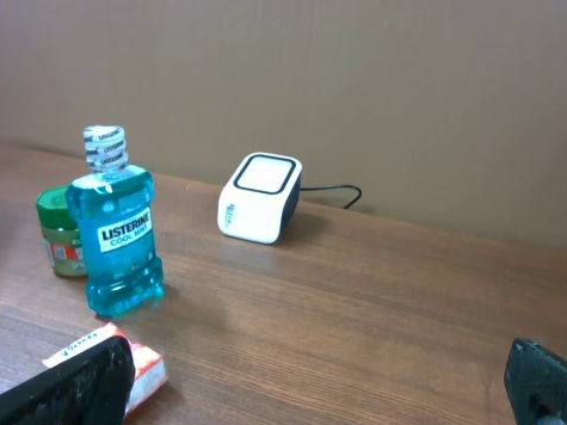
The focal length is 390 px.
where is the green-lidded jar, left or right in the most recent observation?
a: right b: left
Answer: b
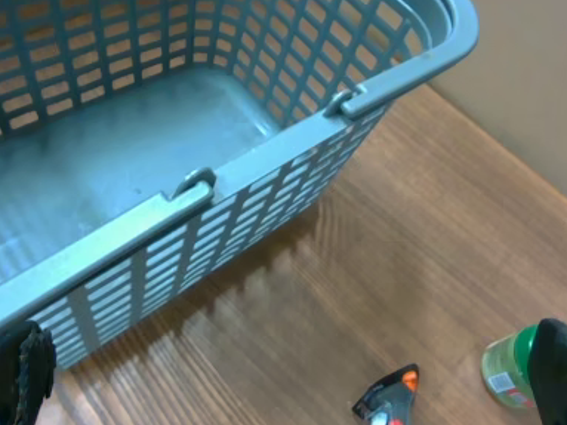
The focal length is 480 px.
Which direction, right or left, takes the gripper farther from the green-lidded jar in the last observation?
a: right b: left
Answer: b
